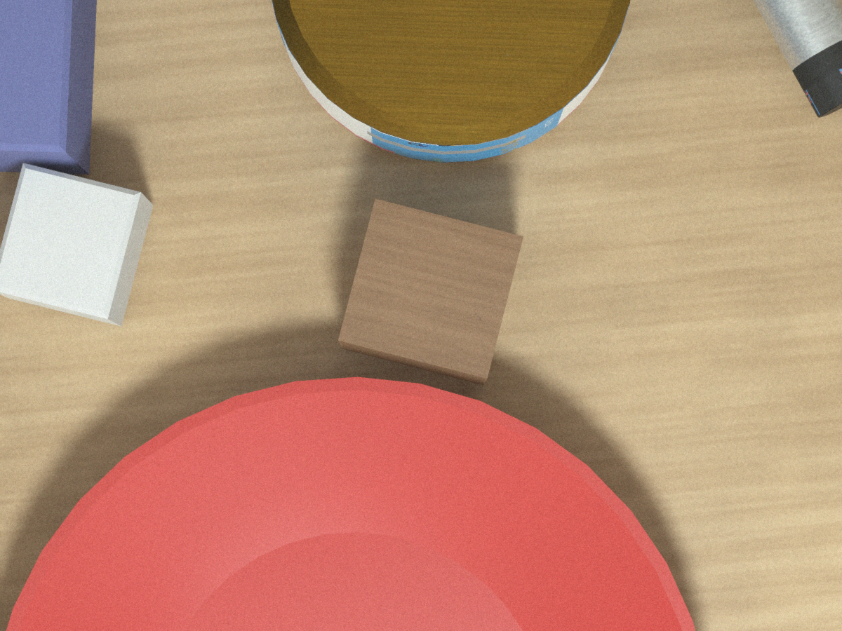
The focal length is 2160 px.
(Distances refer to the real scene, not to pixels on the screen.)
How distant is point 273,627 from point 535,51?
0.492 feet

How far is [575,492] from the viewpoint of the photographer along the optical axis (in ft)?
1.65

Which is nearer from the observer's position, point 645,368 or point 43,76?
point 43,76

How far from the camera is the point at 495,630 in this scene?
517 mm

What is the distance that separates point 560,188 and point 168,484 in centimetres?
11.9

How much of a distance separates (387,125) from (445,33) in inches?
0.98

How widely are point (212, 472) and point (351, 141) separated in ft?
0.29

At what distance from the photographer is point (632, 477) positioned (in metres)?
0.52

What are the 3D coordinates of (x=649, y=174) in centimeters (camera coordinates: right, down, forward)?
(5.6, -3.4, 52.9)

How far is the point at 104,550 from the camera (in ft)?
1.65

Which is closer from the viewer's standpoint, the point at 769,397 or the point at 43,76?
the point at 43,76

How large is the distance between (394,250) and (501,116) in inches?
1.55

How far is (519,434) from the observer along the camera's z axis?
1.641ft

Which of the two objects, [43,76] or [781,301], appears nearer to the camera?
[43,76]

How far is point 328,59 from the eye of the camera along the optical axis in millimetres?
496

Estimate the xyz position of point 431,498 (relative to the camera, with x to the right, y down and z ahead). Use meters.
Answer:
(0.003, 0.043, 0.514)

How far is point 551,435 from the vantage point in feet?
1.72

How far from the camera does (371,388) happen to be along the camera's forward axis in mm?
501

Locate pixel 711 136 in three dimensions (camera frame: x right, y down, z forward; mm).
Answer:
(71, -44, 530)

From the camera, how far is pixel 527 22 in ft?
1.63

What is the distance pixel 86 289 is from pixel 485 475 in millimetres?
103
